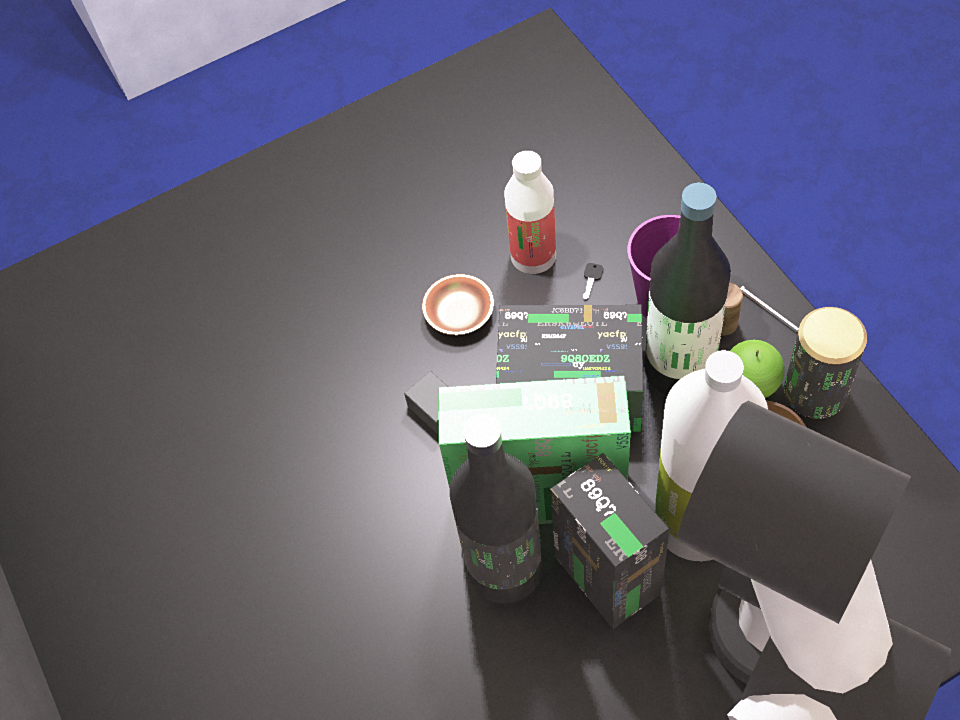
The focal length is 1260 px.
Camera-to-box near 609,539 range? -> 110.6 cm
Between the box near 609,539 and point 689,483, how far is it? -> 8.8 cm
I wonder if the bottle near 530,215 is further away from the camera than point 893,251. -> No
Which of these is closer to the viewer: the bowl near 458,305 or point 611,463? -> Point 611,463
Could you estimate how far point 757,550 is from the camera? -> 69.3 cm
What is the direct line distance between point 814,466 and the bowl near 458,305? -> 78.3 cm
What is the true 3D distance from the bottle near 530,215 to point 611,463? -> 33.6 cm
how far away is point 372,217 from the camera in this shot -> 151.4 cm
